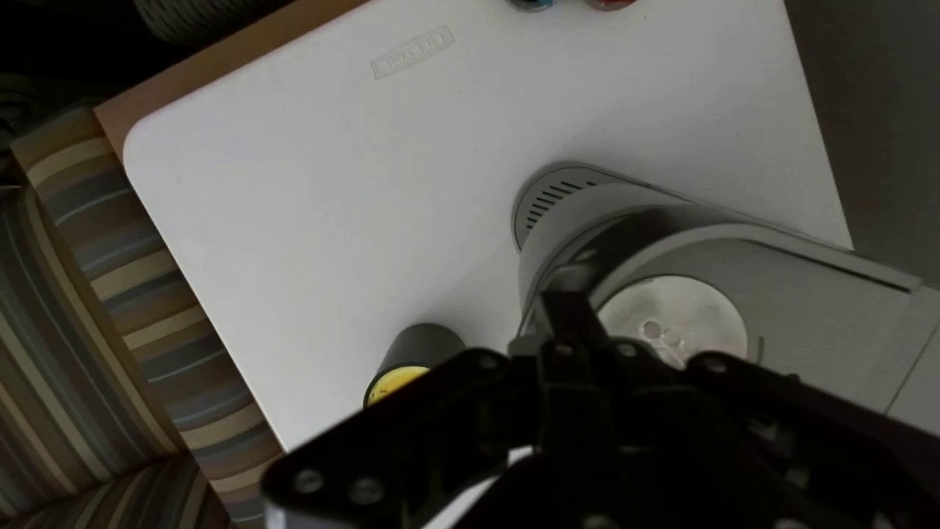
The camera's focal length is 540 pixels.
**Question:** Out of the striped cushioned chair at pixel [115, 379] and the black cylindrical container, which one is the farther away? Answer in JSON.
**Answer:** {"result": "striped cushioned chair"}

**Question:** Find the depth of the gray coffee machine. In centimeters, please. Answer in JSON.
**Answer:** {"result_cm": 20.3}

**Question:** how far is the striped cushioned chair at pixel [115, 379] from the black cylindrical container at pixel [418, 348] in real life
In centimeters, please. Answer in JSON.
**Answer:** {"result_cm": 65.7}

